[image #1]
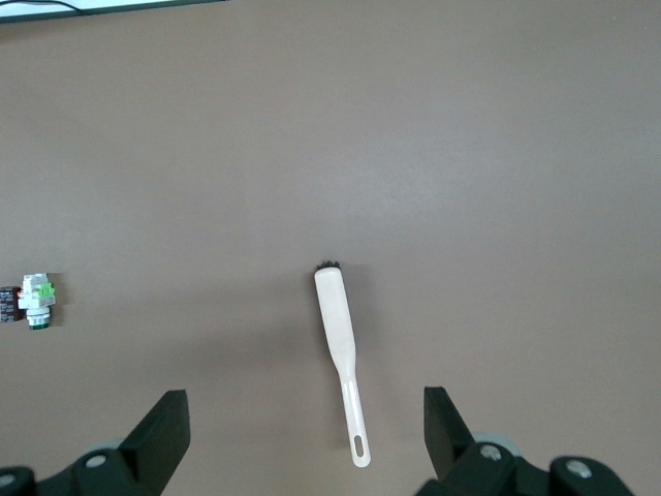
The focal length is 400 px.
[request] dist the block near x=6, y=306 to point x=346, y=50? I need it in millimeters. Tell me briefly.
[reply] About 635 millimetres, straight-line.
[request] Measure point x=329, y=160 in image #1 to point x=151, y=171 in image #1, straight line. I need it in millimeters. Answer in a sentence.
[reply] That's roughly 269 millimetres.
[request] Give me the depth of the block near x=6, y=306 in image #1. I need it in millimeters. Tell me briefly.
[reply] Estimated at 596 millimetres.
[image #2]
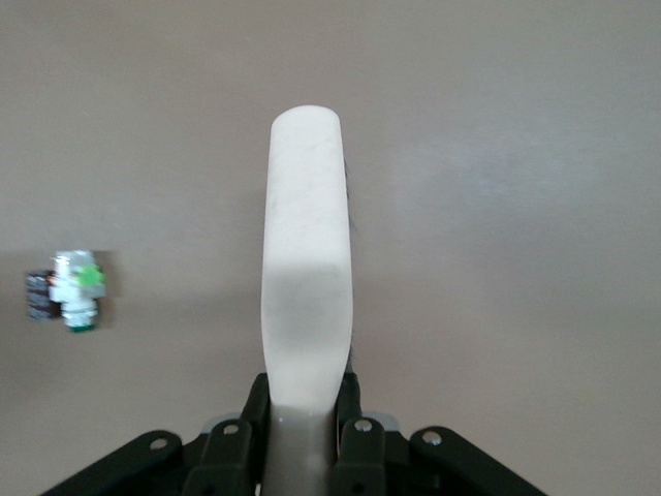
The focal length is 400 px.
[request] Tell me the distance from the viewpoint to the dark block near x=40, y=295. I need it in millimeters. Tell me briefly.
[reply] Roughly 402 millimetres.
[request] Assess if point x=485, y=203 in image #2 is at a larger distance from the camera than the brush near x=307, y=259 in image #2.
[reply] yes
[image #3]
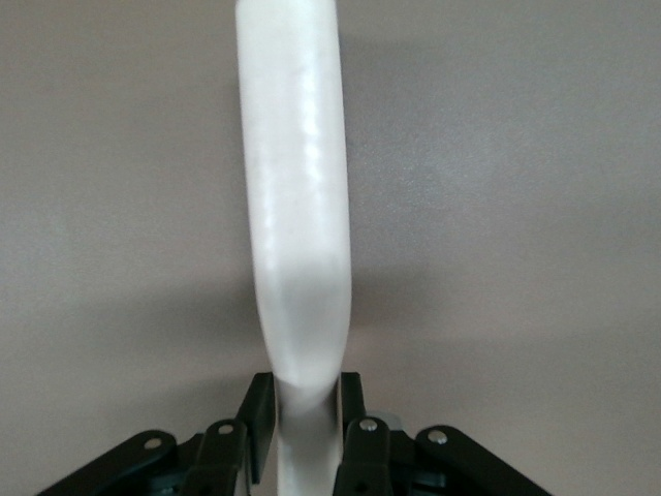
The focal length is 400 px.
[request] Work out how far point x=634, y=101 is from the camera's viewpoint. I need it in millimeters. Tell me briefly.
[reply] Roughly 181 millimetres from the viewpoint.
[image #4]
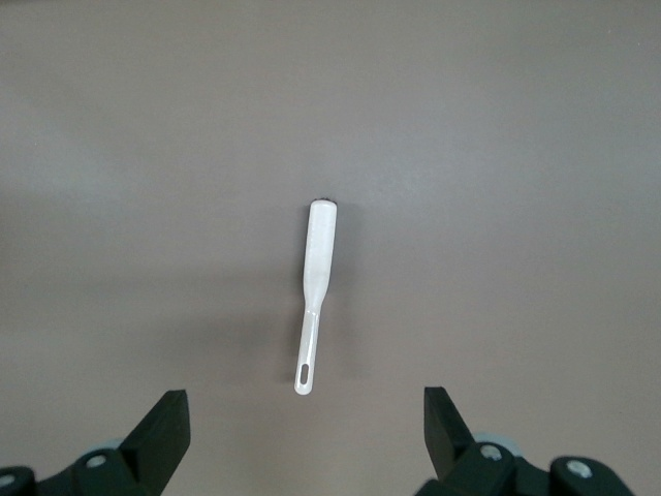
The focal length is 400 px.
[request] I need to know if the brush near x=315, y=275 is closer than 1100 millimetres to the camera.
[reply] yes
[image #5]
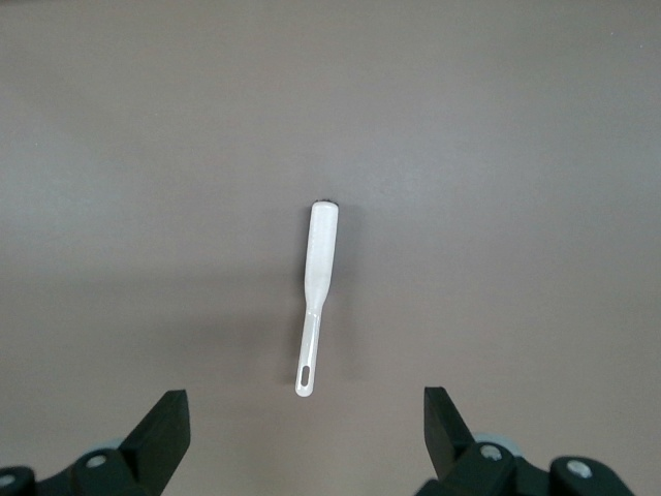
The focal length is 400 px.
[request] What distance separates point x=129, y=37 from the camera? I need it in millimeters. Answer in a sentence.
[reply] Point x=129, y=37 sits about 590 millimetres away.
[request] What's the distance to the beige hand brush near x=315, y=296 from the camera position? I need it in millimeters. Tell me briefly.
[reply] About 580 millimetres from the camera.
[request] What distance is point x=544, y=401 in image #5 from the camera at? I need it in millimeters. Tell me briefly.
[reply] About 640 millimetres.
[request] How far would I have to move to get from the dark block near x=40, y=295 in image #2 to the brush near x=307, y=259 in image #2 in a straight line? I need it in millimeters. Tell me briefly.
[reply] About 393 millimetres, straight-line.
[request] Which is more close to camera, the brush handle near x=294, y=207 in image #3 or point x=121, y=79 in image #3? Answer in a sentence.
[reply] It's the brush handle near x=294, y=207 in image #3.
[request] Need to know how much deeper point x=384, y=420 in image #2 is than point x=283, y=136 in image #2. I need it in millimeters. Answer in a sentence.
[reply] It's 178 millimetres farther away.
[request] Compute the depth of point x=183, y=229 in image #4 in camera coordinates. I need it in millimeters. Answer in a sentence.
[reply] I'd say 621 millimetres.
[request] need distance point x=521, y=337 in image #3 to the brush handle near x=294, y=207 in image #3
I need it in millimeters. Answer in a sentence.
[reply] I'd say 130 millimetres.
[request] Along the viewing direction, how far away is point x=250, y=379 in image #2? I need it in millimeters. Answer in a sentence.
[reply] Its depth is about 395 millimetres.
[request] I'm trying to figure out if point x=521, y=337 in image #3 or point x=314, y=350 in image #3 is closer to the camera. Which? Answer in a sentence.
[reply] It's point x=314, y=350 in image #3.
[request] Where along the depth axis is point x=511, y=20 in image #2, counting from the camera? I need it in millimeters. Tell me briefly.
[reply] Around 334 millimetres.
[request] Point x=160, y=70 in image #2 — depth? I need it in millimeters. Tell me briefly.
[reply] 390 millimetres, roughly.
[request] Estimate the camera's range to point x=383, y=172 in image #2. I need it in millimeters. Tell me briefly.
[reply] 361 millimetres from the camera.
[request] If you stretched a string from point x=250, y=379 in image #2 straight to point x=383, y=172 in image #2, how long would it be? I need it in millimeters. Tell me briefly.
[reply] About 239 millimetres, straight-line.
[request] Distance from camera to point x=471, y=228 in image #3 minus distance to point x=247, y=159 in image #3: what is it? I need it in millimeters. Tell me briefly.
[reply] 46 millimetres farther.
